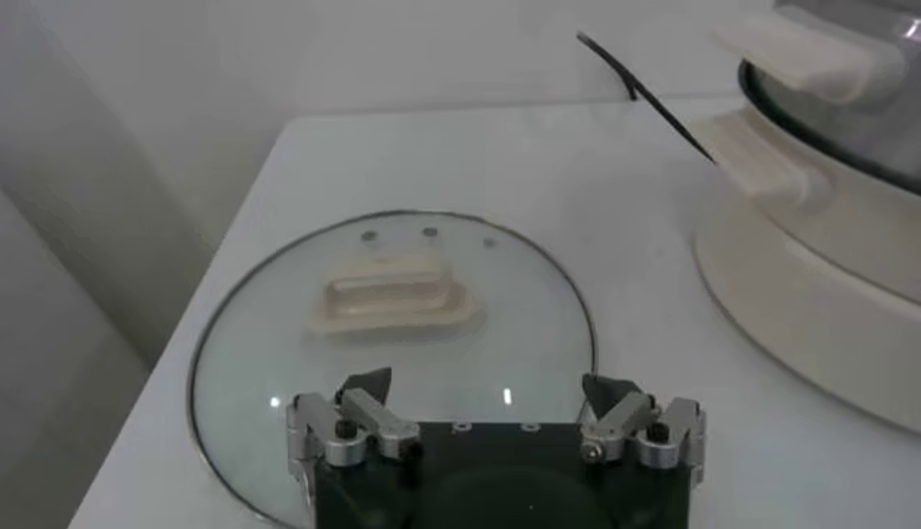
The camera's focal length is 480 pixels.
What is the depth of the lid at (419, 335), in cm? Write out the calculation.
True size ~ 28.4 cm
Edge pixels: (191, 425), (568, 278)
Size in the image = sqrt((568 - 191)**2 + (425 - 278)**2) = 405 px
Depth = focal length * true size / size in the image = 480 * 28.4 / 405 = 33.7 cm
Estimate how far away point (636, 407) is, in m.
0.17
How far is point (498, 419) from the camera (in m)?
0.29
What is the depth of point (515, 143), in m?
0.55
